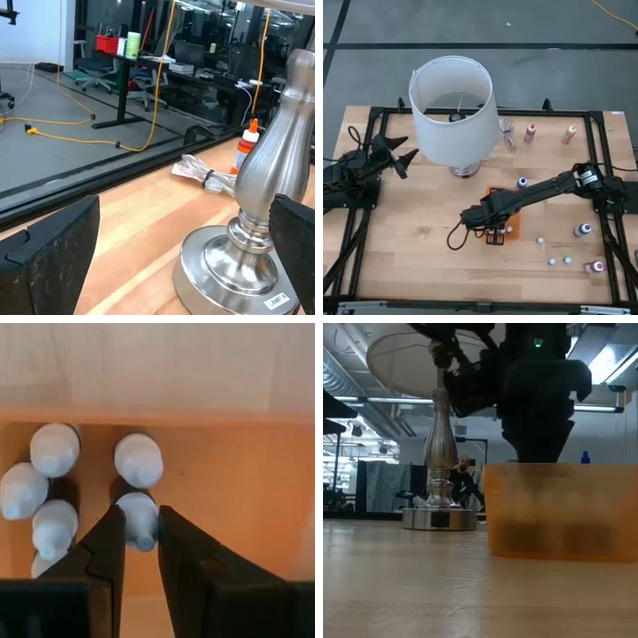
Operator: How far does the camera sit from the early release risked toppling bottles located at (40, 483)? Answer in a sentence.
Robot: Its depth is about 100 millimeters.
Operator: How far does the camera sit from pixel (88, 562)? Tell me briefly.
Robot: Close to 66 millimeters.
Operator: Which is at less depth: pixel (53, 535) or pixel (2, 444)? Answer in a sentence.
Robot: The nearer one is pixel (53, 535).
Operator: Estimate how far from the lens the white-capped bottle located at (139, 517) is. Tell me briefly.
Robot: Maybe 104 millimeters.
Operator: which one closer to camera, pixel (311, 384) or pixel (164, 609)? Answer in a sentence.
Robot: It's pixel (311, 384).
